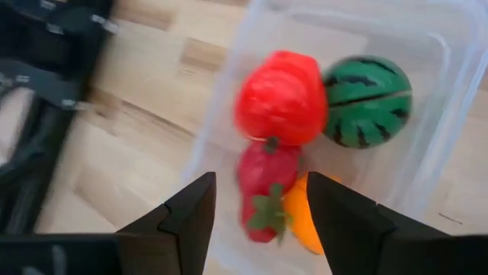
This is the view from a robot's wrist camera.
To put the striped green watermelon ball at pixel (368,99) dead centre, is aiming the camera a bit more to the left the correct fix?
A. yes
B. no
B.
Suppose the striped green watermelon ball at pixel (368,99) gets towed away from the big red rounded fruit at pixel (282,96). Which side of the striped green watermelon ball at pixel (368,99) is at the back, left or right?
A. left
B. right
A.
